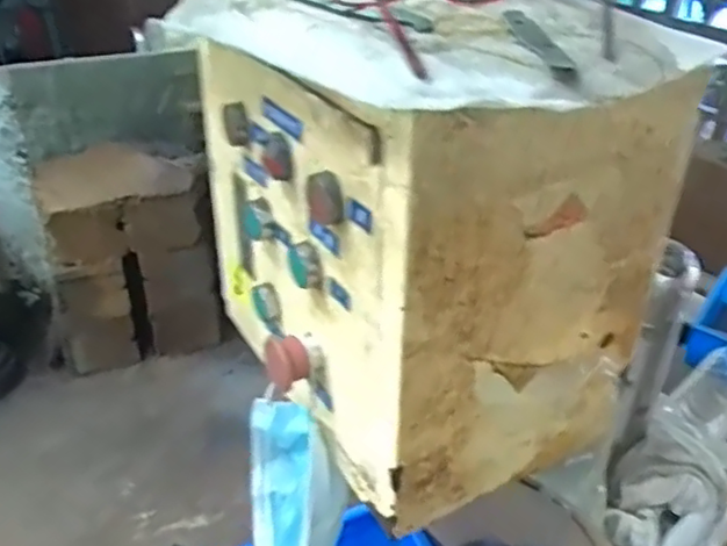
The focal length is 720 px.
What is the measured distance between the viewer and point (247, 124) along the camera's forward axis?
1.598ft

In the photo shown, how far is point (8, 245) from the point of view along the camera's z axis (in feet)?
7.309

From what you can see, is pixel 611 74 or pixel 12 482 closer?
pixel 611 74

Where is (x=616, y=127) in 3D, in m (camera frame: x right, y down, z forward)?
(0.134, -0.077, 0.381)

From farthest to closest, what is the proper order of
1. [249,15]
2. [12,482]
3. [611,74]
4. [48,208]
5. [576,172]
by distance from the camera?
[48,208]
[12,482]
[249,15]
[576,172]
[611,74]

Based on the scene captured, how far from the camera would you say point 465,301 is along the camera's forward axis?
38.5 cm

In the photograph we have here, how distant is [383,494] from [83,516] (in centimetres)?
150.2

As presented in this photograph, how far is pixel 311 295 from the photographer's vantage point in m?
0.467

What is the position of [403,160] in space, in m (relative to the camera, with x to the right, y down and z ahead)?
(0.018, -0.051, 0.328)

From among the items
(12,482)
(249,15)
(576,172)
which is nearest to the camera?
(576,172)

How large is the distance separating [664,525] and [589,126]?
350mm

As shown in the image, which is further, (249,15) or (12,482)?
(12,482)

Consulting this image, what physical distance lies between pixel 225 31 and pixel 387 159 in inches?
6.18

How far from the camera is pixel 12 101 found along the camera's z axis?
2109mm

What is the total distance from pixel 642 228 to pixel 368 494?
0.807ft

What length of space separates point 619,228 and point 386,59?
0.179 meters

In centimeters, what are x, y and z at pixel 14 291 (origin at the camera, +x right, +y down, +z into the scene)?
(-109.4, 5.6, 226.9)

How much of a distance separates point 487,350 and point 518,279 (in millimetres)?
47

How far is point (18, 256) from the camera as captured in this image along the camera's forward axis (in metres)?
2.247

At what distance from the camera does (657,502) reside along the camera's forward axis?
0.566 meters

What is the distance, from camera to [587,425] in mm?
520

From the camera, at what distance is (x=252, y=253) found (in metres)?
0.555

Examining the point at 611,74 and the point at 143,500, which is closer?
the point at 611,74
